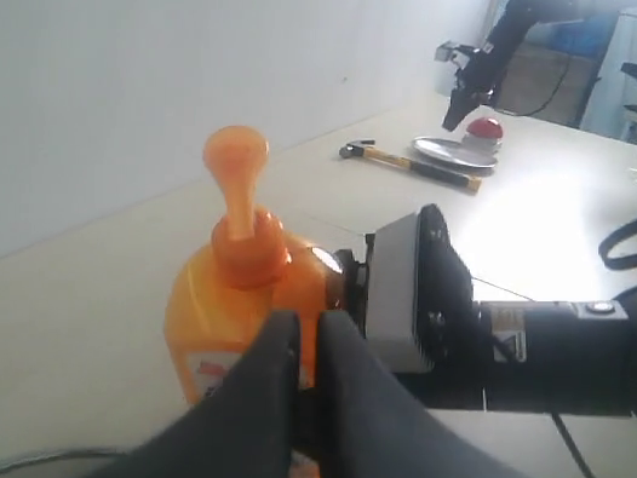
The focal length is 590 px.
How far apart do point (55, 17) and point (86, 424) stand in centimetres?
38.3

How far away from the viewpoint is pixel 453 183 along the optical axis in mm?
1106

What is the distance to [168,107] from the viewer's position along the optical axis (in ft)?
2.533

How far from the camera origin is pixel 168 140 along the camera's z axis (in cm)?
80.0

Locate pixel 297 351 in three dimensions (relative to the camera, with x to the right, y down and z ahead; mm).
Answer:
(-4, 20, 105)

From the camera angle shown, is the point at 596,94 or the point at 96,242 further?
the point at 596,94

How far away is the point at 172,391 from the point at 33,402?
106 mm

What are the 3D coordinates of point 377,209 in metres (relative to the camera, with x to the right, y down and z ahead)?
(0.093, -0.046, 0.937)

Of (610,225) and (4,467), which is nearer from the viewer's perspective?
(4,467)

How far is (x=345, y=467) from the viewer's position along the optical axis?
67 millimetres

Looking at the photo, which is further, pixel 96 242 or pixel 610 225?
pixel 610 225

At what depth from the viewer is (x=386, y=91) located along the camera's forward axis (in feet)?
4.781

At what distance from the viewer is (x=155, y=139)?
775 millimetres

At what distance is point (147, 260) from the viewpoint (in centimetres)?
68.7

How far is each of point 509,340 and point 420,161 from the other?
0.869m

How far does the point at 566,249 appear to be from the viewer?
3.010 feet

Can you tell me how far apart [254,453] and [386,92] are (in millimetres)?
1454

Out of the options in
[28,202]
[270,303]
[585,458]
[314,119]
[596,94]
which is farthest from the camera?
[596,94]

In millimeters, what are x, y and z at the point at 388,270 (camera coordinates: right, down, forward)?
(32, 14, 273)

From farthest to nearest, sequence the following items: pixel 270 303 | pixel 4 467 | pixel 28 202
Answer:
1. pixel 28 202
2. pixel 4 467
3. pixel 270 303

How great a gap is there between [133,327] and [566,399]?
0.412 m

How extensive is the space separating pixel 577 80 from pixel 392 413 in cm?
318.0

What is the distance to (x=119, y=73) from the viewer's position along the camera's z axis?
2.214ft
